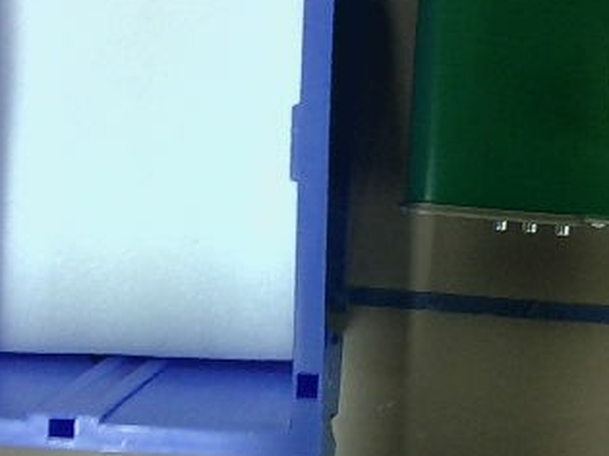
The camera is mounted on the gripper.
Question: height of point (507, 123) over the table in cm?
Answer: 7.0 centimetres

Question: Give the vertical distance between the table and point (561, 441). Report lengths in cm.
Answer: 0.0 centimetres

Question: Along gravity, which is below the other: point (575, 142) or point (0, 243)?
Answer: Point (0, 243)

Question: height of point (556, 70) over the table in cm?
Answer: 7.0 centimetres

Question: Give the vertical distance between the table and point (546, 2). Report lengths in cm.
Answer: 7.0 centimetres

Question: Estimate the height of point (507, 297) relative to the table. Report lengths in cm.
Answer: 0.0 centimetres

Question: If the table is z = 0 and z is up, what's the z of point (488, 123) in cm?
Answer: 7.0 centimetres

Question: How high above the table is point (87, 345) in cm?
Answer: 3.8 centimetres

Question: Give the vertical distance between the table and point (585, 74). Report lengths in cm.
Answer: 7.0 centimetres

